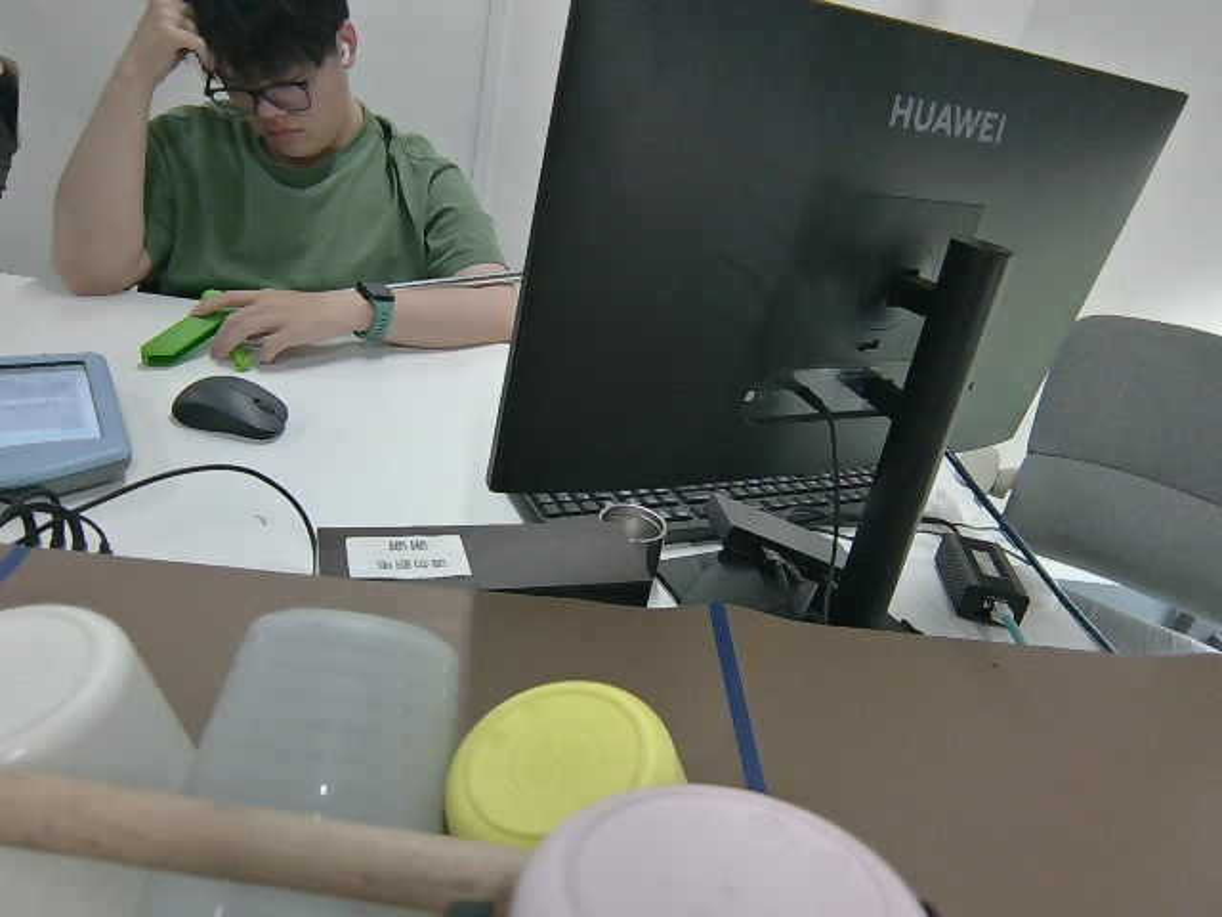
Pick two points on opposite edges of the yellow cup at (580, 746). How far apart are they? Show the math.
Real span ≈ 5.6 cm
Endpoints: (446, 802), (658, 714)
Apparent span = √((658 - 446)² + (802 - 714)²) = 230 px
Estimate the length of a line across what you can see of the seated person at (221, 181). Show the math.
Real span ≈ 50.5 cm
Endpoints: (60, 181), (466, 181)
Apparent span = 466 - 60 = 406 px
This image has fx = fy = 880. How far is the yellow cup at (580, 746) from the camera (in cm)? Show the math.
Distance = focal length · real span / apparent span = 880 · 5.6 / 230 = 21.4 cm
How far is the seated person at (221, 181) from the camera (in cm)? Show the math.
Distance = focal length · real span / apparent span = 880 · 50.5 / 406 = 109.5 cm
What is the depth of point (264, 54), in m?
1.031
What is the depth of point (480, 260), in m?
1.230
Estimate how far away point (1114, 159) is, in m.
0.662
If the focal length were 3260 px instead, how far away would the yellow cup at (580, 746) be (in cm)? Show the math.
Distance = focal length · real span / apparent span = 3260 · 5.6 / 230 = 79.4 cm
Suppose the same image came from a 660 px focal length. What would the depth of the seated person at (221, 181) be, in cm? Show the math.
Distance = focal length · real span / apparent span = 660 · 50.5 / 406 = 82.1 cm
